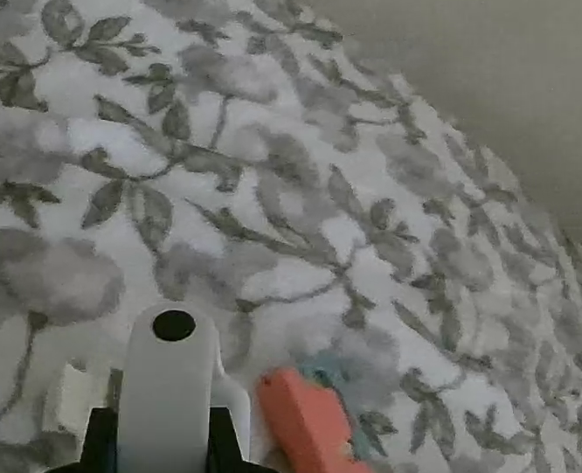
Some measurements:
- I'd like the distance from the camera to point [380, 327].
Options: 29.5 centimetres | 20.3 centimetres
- 29.5 centimetres
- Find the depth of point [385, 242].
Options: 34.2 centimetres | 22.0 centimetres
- 34.2 centimetres
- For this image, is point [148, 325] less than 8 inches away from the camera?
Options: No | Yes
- Yes
